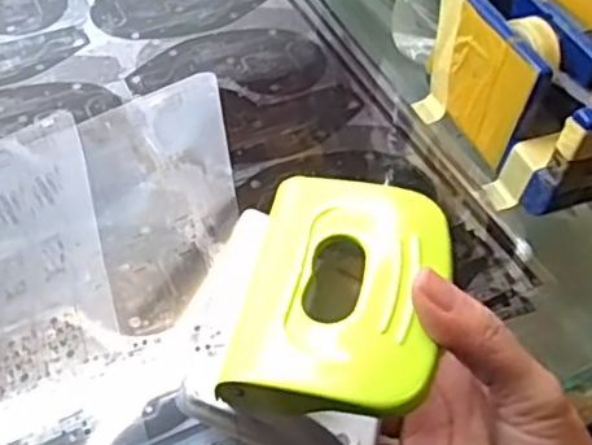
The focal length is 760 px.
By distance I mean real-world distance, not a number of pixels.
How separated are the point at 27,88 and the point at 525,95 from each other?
1.017ft

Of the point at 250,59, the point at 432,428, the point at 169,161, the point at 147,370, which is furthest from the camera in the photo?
the point at 250,59

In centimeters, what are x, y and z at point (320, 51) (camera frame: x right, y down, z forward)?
(1.7, -12.1, 53.4)

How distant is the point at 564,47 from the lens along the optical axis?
1.425 ft

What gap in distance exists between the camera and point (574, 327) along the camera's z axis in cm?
64.5

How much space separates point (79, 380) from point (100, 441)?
2.9 centimetres

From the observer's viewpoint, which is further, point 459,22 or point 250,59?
point 250,59

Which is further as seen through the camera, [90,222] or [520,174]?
[520,174]

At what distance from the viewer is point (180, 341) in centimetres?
29.4

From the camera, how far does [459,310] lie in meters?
0.260

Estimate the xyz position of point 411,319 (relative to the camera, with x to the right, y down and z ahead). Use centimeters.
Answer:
(3.9, 3.3, 26.5)

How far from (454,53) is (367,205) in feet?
0.702

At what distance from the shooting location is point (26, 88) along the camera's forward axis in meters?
0.485

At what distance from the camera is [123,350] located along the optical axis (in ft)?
0.969

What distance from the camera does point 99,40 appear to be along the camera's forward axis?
52.2cm

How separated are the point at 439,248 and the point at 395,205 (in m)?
0.025

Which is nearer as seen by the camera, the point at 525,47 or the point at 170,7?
the point at 525,47

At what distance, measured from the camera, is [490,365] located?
0.863 ft

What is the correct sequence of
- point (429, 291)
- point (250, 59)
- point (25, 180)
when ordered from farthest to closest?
point (250, 59) → point (25, 180) → point (429, 291)

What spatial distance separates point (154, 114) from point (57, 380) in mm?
216

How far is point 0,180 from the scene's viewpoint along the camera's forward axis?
1.324 ft

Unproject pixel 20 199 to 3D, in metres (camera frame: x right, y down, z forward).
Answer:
(-0.147, -0.012, 0.389)

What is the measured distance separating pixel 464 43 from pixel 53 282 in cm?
28.2
